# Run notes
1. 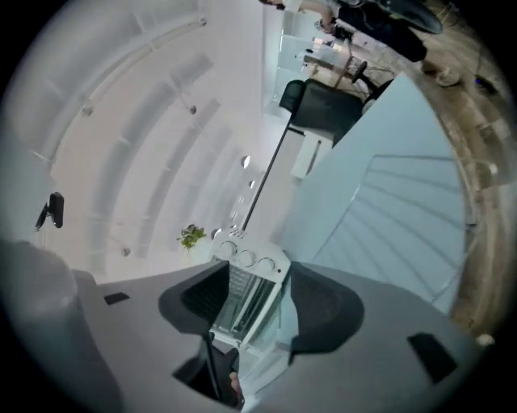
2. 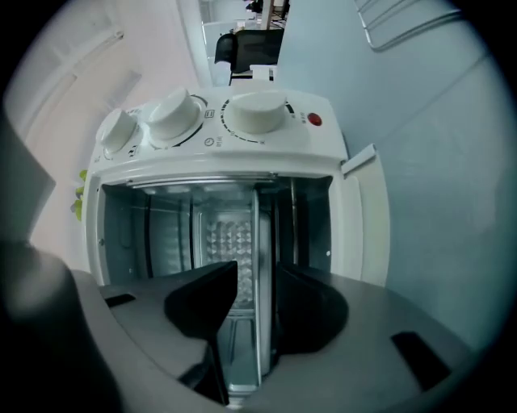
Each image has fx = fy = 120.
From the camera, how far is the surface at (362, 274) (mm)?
57
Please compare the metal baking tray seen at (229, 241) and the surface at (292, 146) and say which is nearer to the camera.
surface at (292, 146)
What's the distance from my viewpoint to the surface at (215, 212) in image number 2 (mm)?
307
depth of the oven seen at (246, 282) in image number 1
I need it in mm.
572
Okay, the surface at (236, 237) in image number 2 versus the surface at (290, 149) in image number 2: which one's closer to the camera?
surface at (290, 149) in image number 2
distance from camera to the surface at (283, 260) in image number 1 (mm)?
348
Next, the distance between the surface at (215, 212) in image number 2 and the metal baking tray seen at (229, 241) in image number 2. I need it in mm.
85
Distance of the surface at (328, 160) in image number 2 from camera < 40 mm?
No.
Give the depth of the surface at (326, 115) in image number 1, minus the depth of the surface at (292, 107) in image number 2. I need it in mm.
723
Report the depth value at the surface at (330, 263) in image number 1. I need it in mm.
212
